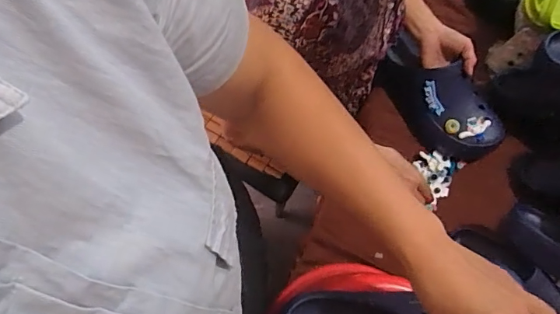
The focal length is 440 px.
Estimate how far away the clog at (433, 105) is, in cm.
79.9
